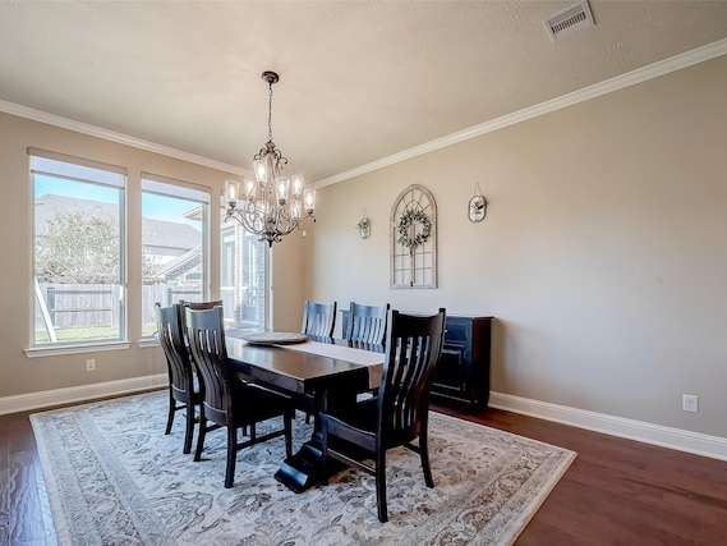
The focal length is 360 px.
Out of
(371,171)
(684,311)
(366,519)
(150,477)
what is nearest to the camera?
(366,519)

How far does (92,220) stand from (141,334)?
1.30m

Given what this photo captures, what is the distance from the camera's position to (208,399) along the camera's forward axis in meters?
2.19

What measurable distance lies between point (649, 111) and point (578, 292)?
1444mm

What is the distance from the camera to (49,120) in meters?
3.39

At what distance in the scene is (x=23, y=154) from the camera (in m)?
3.28

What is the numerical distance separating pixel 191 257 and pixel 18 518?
10.2 ft

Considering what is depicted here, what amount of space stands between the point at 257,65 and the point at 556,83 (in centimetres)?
233

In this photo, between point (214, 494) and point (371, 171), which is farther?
point (371, 171)

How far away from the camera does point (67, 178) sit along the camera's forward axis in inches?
143

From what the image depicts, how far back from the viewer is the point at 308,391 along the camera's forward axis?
1727 millimetres

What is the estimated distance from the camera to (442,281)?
397 cm

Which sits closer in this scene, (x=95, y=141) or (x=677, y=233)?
(x=677, y=233)

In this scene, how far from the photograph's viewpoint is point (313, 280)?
5.47 m

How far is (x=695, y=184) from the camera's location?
259cm

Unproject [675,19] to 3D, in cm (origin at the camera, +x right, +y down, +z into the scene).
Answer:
(190, -154, 226)

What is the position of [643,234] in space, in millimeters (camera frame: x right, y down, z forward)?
(2101, -288, 2782)

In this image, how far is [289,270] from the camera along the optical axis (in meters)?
5.44

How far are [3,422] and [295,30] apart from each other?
12.4 ft

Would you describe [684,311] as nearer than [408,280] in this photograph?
Yes

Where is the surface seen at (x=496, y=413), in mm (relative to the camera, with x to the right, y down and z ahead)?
(1202, 1275, 3328)

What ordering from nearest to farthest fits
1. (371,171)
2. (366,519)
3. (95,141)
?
(366,519) → (95,141) → (371,171)

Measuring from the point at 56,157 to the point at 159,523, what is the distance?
350 cm
